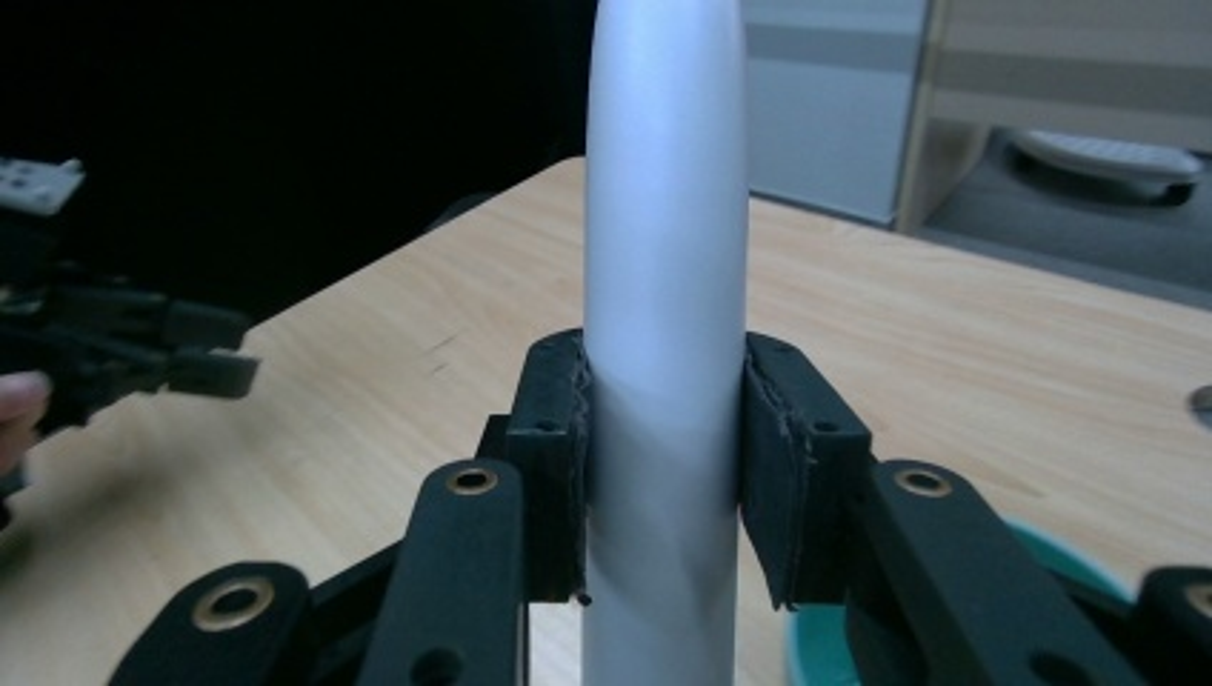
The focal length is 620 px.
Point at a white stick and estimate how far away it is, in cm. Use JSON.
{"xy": [667, 192], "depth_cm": 8.5}
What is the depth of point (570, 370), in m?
0.090
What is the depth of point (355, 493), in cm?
33.6
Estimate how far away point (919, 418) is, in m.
0.326
